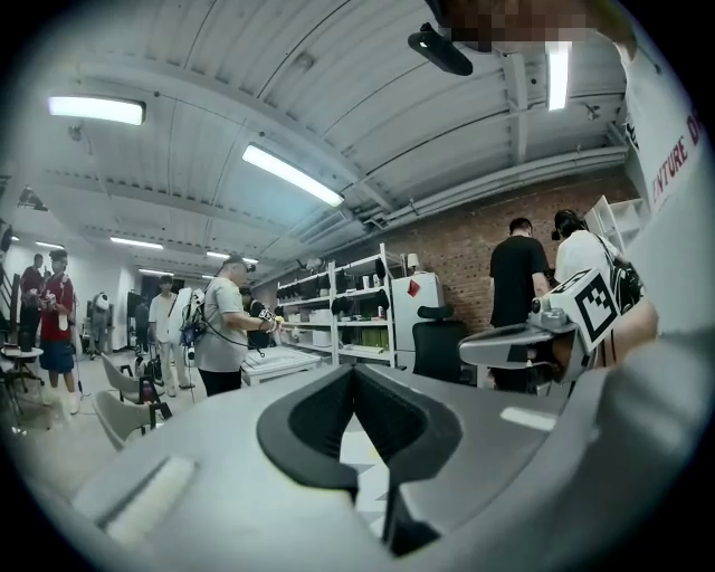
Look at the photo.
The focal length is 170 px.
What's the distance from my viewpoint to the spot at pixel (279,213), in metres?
2.66 m.
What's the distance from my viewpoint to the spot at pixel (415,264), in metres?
2.07 m.
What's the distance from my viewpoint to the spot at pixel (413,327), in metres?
1.61 m.
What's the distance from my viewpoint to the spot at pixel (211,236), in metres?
2.91 m.
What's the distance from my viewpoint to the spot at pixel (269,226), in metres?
2.82 m.
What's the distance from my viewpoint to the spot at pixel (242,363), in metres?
1.08 m.
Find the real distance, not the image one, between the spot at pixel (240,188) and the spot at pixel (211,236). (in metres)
1.79 m.
